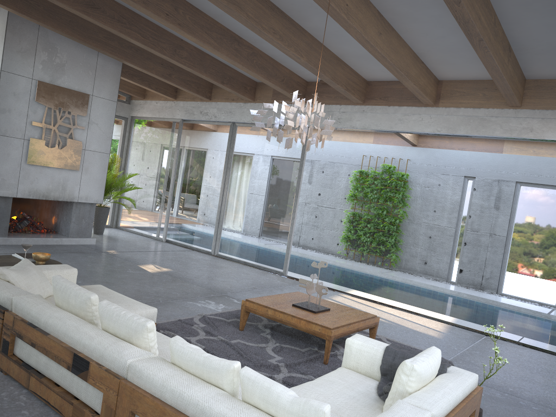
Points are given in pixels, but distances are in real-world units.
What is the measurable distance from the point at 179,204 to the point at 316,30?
555cm

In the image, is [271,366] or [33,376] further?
[271,366]

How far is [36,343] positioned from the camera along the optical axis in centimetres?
309

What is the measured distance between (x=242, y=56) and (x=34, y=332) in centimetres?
516

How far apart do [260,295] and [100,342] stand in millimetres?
4254

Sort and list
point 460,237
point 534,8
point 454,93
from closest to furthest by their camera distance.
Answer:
point 534,8
point 454,93
point 460,237

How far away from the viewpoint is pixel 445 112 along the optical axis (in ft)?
23.2

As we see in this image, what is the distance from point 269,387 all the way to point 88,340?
1231 millimetres

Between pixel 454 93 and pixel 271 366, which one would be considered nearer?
pixel 271 366

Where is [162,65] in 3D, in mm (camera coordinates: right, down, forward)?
(-2133, -2623, 8861)

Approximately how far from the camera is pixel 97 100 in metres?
8.60

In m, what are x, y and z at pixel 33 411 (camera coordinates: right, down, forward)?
(-1.48, 1.23, 2.91)

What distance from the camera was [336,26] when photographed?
601cm

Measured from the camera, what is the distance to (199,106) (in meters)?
10.2

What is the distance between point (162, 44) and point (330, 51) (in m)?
2.59

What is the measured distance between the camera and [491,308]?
908 cm

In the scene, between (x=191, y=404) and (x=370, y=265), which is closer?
(x=191, y=404)

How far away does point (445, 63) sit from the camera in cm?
647

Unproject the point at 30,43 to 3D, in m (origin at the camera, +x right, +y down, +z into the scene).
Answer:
(-3.88, -2.59, 7.56)

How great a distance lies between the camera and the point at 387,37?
565 cm

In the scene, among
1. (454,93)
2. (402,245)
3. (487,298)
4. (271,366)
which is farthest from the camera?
(402,245)

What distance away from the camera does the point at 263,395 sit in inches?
88.3

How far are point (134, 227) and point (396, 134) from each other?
21.3 feet
